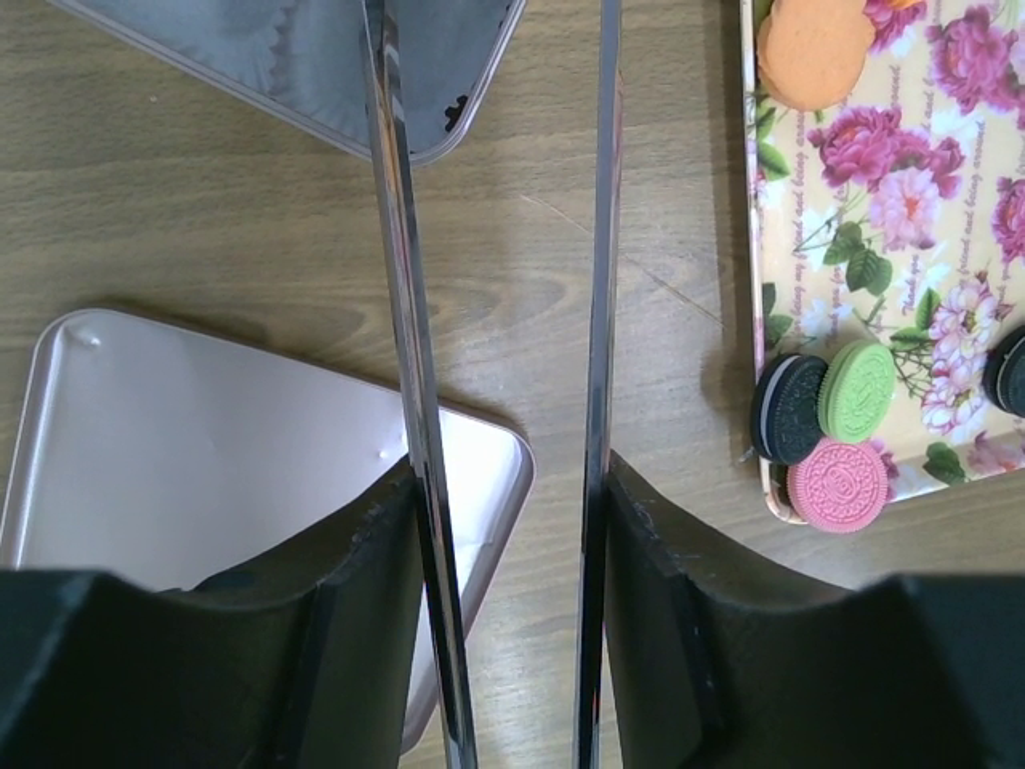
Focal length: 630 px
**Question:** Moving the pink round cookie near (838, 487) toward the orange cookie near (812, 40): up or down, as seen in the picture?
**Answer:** up

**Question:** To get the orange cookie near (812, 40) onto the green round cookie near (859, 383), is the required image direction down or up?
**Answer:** down

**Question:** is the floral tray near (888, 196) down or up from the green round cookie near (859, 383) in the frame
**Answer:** up

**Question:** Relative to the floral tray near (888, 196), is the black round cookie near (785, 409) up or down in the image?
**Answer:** down

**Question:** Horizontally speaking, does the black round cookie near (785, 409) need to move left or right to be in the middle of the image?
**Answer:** left

